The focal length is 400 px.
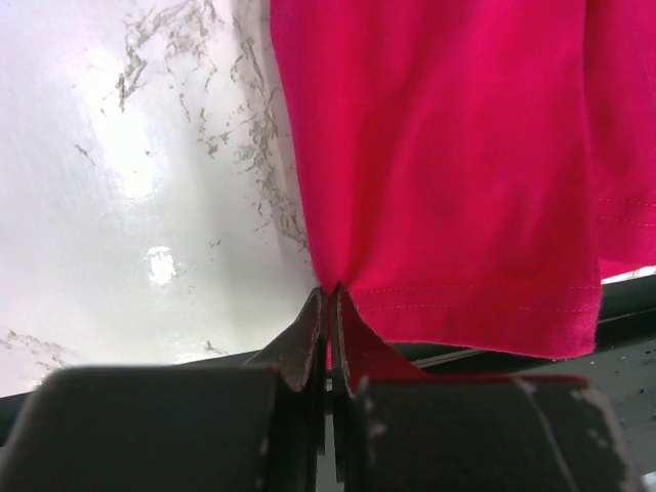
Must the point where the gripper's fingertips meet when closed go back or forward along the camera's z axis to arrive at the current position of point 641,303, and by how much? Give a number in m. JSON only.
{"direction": "forward", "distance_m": 0.056}

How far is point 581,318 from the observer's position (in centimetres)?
14.9

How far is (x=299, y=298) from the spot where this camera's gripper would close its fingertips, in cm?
1.1

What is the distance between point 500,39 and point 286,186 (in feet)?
0.265

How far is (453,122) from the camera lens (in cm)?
12.9

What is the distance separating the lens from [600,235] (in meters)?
0.158

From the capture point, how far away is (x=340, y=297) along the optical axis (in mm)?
131

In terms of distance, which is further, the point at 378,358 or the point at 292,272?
the point at 292,272

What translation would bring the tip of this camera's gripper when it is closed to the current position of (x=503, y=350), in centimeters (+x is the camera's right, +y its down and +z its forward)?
(6.8, 2.1, 0.6)

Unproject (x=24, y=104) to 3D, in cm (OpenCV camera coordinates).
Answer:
(-8.3, -3.8, 10.6)

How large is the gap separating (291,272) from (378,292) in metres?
0.033

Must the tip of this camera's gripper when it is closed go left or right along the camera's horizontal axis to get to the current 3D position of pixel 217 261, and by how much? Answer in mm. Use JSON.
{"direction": "left", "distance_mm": 38}

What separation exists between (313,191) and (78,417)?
0.101 metres

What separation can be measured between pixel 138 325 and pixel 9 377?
46 millimetres

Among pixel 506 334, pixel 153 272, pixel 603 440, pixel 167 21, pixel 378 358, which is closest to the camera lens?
pixel 603 440

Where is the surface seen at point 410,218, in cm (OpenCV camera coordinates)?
(2.6, -1.0, 13.9)

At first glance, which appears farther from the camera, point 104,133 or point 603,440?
point 104,133

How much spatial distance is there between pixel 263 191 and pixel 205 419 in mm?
106

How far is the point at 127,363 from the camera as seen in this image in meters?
0.144

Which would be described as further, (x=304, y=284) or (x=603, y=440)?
(x=304, y=284)

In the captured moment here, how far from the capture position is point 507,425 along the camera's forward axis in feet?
0.102

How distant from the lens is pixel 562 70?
0.131 m

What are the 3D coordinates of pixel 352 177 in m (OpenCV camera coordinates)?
(0.006, -0.022, 0.128)

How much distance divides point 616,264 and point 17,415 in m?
0.238

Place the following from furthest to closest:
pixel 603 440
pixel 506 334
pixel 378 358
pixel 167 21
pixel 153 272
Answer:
pixel 506 334 > pixel 153 272 > pixel 167 21 > pixel 378 358 > pixel 603 440

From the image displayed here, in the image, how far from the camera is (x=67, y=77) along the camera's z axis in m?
0.106

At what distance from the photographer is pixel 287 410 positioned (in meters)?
0.043
